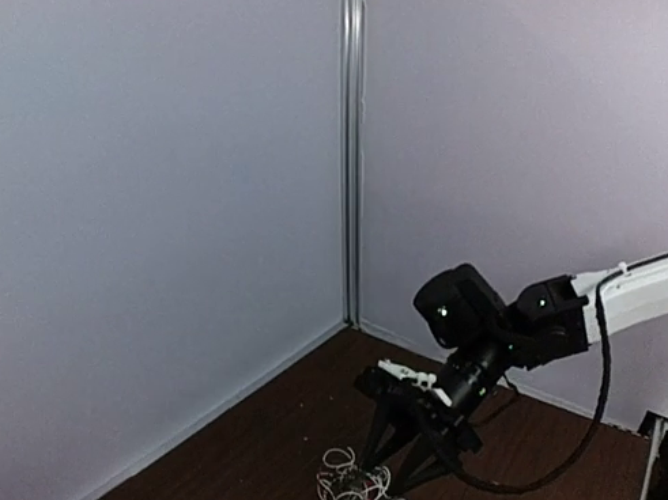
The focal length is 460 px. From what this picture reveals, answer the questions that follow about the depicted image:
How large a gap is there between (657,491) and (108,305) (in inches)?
34.32

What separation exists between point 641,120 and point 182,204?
72.5 centimetres

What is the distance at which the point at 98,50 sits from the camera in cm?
51.2

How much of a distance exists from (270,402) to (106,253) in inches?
16.16

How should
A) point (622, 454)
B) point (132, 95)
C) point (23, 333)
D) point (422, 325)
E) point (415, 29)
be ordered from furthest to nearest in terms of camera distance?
point (422, 325) > point (415, 29) > point (622, 454) > point (132, 95) > point (23, 333)

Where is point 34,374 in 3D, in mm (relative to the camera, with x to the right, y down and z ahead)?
(-419, 162, 529)

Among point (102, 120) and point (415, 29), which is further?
point (415, 29)

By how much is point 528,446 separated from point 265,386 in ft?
1.65

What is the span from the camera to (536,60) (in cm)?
66.6

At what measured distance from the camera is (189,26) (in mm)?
605

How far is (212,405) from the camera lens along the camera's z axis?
2.637 ft

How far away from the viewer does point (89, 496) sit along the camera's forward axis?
1.954 ft

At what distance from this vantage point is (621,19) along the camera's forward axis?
0.55 metres

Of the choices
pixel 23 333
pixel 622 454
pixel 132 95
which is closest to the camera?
pixel 23 333

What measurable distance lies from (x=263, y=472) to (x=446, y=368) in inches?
15.41

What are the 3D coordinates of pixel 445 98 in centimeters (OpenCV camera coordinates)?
(20.0, -28.1, 79.6)

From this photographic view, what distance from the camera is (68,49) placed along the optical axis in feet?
1.57

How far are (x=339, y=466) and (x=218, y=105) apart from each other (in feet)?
1.98

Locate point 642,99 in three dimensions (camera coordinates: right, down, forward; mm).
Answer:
(470, -244, 572)

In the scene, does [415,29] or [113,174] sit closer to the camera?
[113,174]

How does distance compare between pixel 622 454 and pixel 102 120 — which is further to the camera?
pixel 622 454

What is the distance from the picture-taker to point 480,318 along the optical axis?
0.43 meters

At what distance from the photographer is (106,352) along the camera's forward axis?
0.62 metres
